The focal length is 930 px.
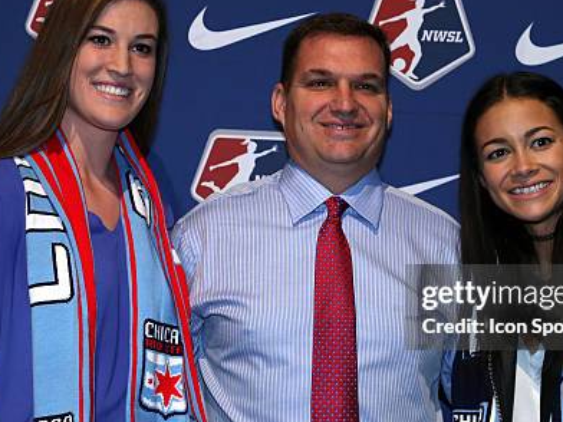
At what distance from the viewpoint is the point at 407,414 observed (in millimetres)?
2285

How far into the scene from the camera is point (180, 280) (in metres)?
2.22

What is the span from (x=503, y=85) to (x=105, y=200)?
99 centimetres

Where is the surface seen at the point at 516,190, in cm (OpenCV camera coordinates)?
(56, -5, 221)

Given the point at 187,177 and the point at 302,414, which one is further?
the point at 187,177

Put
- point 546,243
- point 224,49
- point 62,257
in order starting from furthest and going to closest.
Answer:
1. point 224,49
2. point 546,243
3. point 62,257

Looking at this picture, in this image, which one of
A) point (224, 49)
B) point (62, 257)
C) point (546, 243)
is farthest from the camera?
point (224, 49)

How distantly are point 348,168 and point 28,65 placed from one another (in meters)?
0.82

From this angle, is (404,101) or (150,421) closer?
(150,421)

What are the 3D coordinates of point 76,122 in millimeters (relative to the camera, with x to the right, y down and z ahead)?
(-459, -199, 2120)

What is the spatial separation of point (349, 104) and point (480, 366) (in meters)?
0.73

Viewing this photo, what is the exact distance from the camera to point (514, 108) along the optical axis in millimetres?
2219

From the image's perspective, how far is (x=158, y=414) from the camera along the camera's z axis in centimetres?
209

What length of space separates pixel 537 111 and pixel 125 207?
100cm

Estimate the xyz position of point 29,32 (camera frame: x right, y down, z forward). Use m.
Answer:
(-0.73, -0.52, 2.73)

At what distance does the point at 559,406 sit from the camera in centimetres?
211

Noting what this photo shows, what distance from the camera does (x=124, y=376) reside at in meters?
2.03

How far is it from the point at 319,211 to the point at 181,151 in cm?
56

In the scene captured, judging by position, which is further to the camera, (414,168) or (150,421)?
(414,168)

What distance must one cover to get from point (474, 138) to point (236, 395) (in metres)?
0.87

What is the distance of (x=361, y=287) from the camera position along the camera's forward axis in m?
2.33

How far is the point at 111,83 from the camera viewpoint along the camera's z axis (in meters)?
2.06

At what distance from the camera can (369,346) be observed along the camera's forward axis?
228 centimetres
